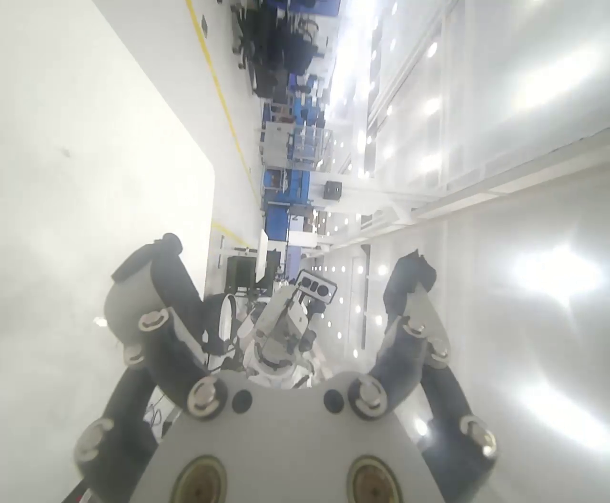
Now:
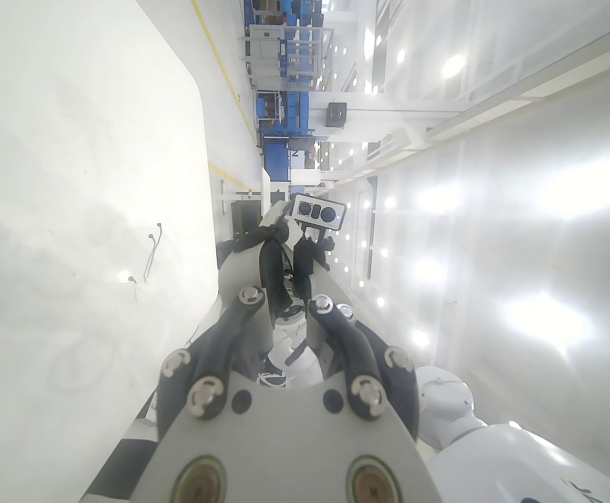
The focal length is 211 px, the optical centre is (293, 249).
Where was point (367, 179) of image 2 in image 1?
[360, 246]
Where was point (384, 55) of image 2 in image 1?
[374, 151]
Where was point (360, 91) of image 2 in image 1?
[354, 174]
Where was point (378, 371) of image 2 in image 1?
on the gripper
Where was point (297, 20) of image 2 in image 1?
[304, 121]
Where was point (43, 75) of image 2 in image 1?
[102, 167]
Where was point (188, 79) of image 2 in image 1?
[207, 164]
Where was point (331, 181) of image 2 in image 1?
[327, 245]
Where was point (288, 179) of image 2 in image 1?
[285, 239]
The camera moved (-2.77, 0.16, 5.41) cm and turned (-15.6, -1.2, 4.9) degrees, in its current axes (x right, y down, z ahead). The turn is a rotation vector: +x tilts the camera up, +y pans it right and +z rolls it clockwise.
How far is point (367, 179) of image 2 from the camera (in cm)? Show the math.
In image 1: (360, 246)
Lens distortion: small
Corrected for the turn = (360, 246) rotated by (15.6, 1.2, -4.9) degrees = (365, 180)
Disparity in x = 365 - 367 = -2 px, too small to triangulate
Estimated depth ≈ 643.7 cm
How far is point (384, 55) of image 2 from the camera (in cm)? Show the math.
In image 1: (374, 151)
Lens distortion: small
Corrected for the turn = (374, 151) rotated by (15.6, 1.2, -4.9) degrees = (383, 58)
Disparity in y = 58 - 55 = 3 px, too small to triangulate
Estimated depth ≈ 497.2 cm
